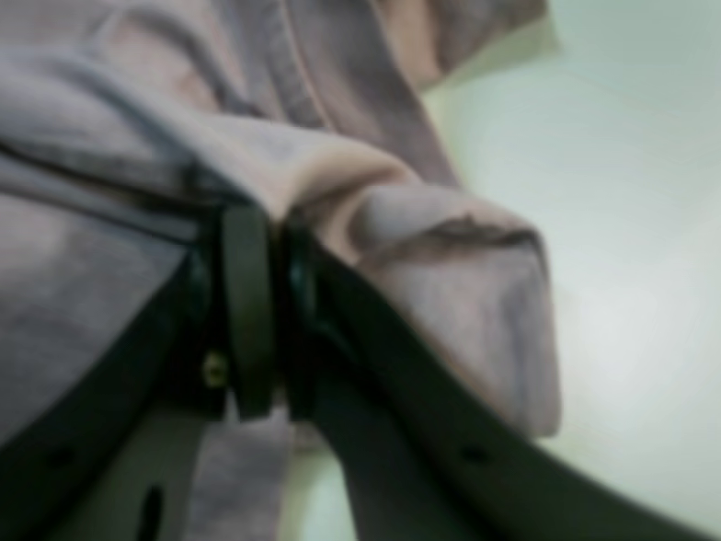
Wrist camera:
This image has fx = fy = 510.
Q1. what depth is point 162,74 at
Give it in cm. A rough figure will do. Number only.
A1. 13

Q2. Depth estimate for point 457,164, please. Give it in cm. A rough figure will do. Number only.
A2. 15

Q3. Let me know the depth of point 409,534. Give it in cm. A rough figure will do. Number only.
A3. 7

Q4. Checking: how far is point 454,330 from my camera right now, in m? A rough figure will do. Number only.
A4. 0.13

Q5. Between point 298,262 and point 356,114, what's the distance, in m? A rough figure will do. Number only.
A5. 0.06

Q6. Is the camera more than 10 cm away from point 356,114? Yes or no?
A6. Yes

